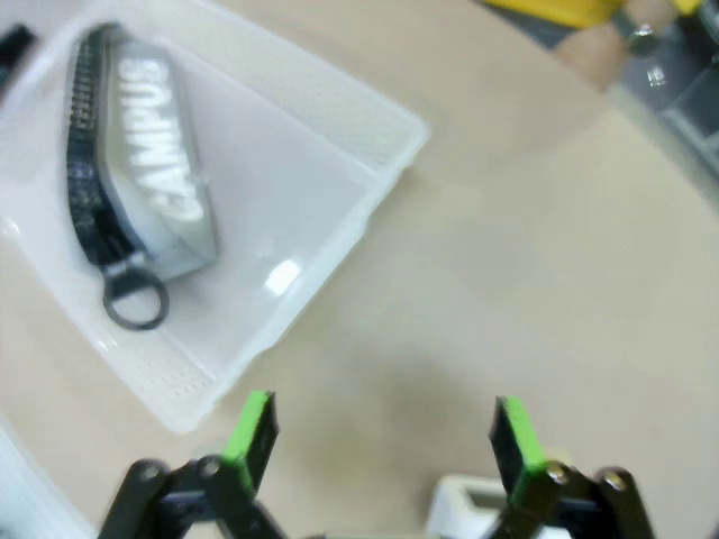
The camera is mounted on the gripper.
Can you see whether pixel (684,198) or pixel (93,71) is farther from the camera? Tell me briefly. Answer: My answer is pixel (684,198).
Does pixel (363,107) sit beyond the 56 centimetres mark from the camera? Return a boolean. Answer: False
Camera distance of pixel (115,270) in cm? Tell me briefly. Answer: Close to 19.5 centimetres.
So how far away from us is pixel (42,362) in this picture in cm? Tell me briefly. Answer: 26.6 centimetres from the camera.
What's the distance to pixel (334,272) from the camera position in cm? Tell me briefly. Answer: Its depth is about 27.3 centimetres.
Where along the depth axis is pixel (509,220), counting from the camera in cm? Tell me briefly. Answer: Roughly 27.9 centimetres from the viewpoint.
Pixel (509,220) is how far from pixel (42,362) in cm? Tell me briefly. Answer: Straight line: 39.5 centimetres.
